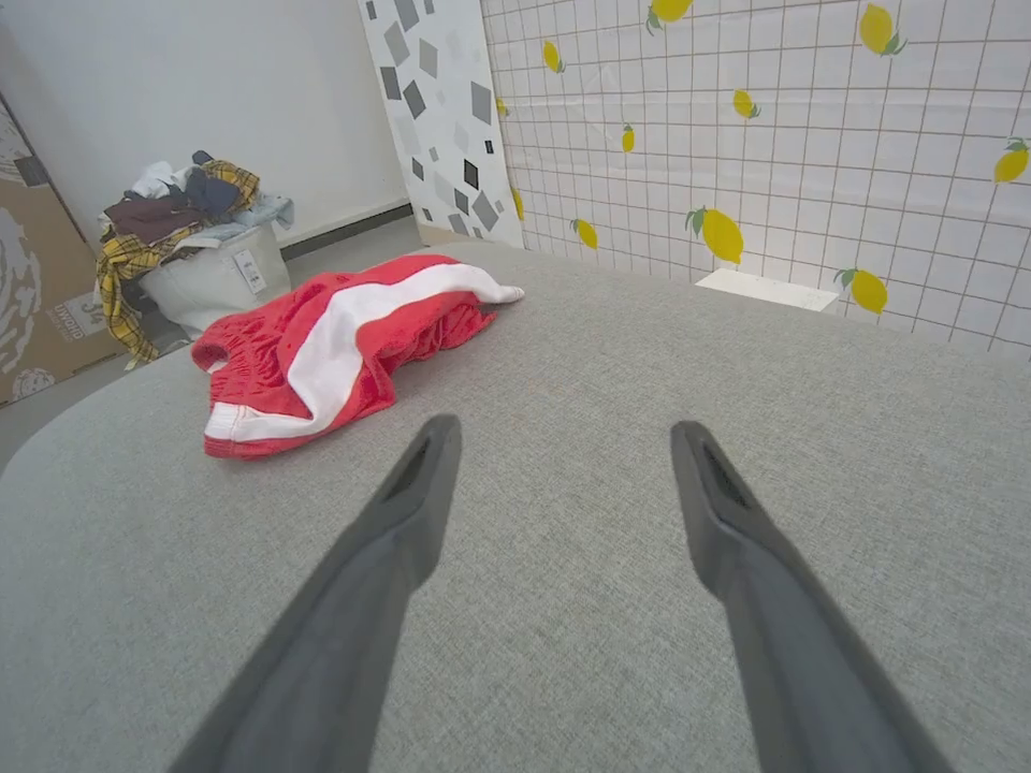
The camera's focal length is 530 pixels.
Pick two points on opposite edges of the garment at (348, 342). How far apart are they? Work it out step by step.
Physical span: about 18.9 cm
Edges: (210, 403), (493, 280)
Span in pixels = sqrt((493 - 210)^2 + (403 - 280)^2) = 309 px
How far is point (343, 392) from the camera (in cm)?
29.5
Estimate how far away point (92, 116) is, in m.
1.297
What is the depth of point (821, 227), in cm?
74.4
